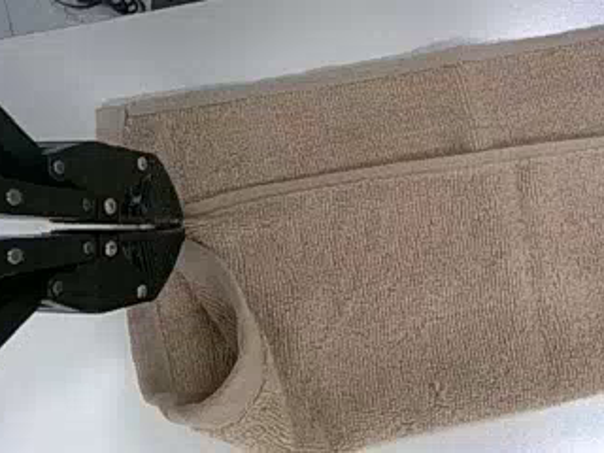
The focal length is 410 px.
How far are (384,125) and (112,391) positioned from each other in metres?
0.196

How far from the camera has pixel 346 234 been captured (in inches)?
8.50

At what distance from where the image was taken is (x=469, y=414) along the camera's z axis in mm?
211

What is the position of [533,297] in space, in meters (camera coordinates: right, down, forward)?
(0.127, 0.039, 0.218)

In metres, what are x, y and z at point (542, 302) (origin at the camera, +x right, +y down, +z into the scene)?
(0.132, 0.042, 0.219)

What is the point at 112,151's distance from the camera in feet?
0.519

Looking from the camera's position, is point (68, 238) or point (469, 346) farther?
point (469, 346)

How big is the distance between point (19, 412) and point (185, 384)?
0.264 ft

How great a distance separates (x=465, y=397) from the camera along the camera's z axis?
0.694ft

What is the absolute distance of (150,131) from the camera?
21.8cm

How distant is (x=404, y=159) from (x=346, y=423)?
0.467ft

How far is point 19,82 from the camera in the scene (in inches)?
8.60

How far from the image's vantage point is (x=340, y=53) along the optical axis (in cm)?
22.5

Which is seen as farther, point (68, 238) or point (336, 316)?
point (336, 316)

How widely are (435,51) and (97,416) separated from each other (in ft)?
0.859

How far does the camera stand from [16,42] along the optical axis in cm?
22.0

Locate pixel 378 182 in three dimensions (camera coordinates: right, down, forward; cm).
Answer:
(4.1, -2.4, 21.8)

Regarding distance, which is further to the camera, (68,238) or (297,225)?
(297,225)

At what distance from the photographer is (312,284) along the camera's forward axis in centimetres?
21.3

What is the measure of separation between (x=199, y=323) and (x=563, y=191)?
0.693ft

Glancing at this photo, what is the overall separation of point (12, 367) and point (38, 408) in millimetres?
24
